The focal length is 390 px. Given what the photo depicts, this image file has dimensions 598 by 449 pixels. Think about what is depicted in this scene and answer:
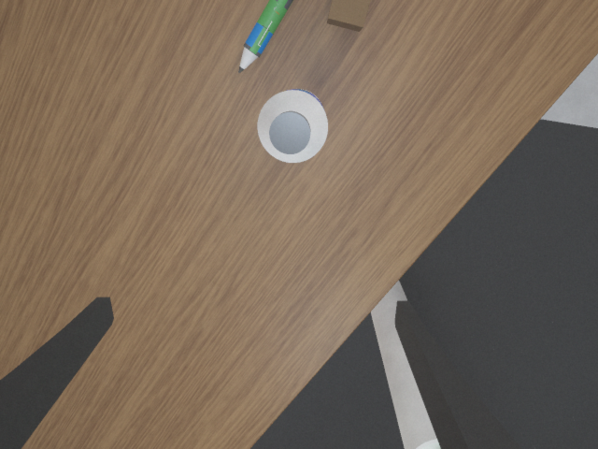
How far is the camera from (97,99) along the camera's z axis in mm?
402

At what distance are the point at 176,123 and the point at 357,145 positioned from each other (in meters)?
0.19

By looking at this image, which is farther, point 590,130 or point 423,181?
point 590,130

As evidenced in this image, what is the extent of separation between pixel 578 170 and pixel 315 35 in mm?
649

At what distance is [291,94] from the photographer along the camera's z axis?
0.30m

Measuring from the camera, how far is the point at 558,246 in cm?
68.6

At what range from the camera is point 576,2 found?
1.168 ft

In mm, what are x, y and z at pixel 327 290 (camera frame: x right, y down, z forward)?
(35, 80, 469)

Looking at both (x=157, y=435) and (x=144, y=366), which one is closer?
(x=144, y=366)

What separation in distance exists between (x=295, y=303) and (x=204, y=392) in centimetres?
19.2

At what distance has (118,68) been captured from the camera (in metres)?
0.39

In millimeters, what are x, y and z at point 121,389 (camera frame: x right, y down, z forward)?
(-245, 229, 535)

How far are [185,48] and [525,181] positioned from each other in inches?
31.43

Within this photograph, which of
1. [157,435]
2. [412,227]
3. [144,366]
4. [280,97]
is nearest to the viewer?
[280,97]

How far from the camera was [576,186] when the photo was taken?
28.72 inches

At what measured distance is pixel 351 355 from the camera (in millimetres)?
1117

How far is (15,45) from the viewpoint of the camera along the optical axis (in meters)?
0.39
